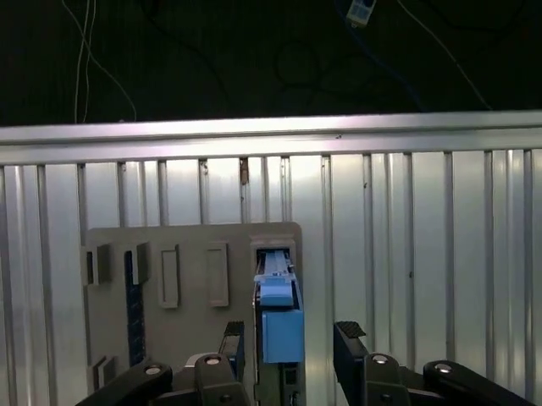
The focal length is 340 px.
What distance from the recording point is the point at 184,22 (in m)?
1.127

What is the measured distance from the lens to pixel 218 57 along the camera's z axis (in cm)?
112.9

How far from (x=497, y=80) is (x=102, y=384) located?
1.377m

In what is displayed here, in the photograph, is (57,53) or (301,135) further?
(57,53)

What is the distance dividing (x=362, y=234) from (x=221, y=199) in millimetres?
142

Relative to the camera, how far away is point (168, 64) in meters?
1.132

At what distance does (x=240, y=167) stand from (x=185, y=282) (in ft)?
0.401

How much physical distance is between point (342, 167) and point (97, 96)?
3.595ft

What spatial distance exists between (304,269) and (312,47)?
3.286ft

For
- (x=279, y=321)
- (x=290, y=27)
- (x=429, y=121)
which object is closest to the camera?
(x=279, y=321)

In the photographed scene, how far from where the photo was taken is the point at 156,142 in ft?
1.074

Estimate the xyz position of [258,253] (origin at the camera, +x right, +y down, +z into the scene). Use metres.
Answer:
(-0.009, 0.040, 0.288)

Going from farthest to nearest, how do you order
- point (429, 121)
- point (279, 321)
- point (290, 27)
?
point (290, 27) → point (429, 121) → point (279, 321)

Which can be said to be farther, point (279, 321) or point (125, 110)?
point (125, 110)

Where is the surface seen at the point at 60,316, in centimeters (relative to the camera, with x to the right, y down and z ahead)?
(-20.7, 10.9, 33.0)

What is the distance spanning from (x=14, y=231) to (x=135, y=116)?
0.894m

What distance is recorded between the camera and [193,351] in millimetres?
322

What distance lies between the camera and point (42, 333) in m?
0.330

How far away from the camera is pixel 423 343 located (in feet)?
1.082

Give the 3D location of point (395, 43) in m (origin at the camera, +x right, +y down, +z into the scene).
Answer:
(0.426, -0.552, 1.125)

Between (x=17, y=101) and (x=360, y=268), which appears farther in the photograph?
(x=17, y=101)

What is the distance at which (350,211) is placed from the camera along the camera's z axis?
0.328 m

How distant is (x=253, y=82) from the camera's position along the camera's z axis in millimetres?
1129
